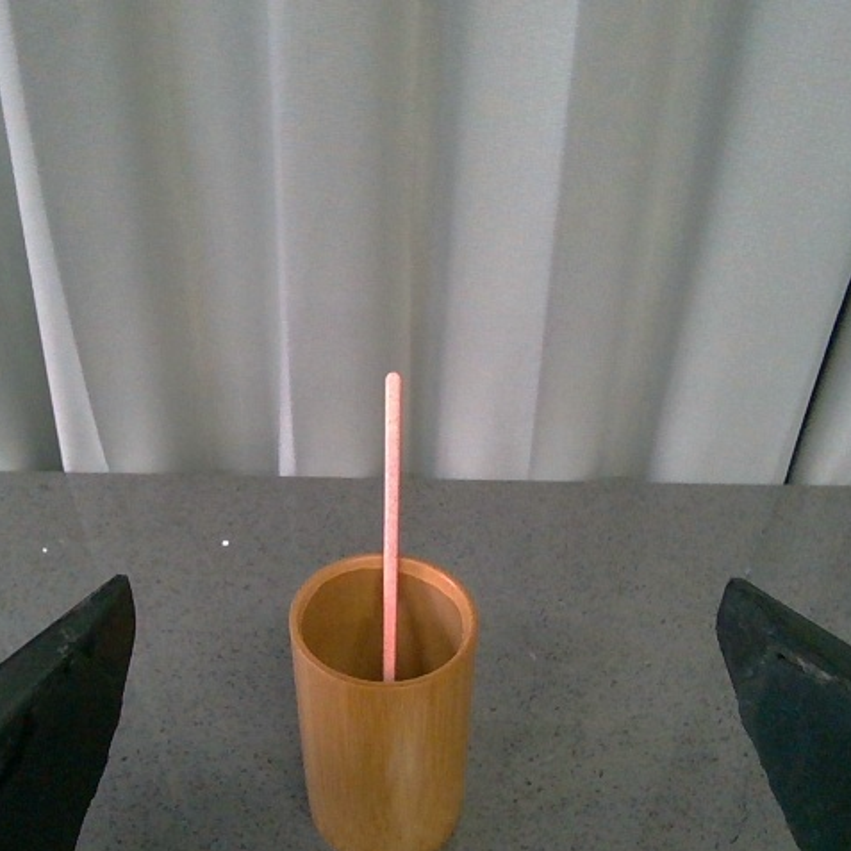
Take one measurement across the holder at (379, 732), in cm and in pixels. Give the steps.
Physical span ~ 7.4 cm
Edge pixels: (298, 705), (468, 705)
Span in the image = 468 - 298 = 170 px
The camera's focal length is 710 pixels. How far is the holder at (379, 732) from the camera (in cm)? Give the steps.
Distance = focal length * physical span / span in the image = 710 * 7.4 / 170 = 30.9 cm
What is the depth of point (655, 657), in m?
0.462
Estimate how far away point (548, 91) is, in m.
0.470
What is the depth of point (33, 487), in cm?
63.9
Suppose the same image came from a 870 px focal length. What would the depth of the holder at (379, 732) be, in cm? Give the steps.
Distance = focal length * physical span / span in the image = 870 * 7.4 / 170 = 37.9 cm
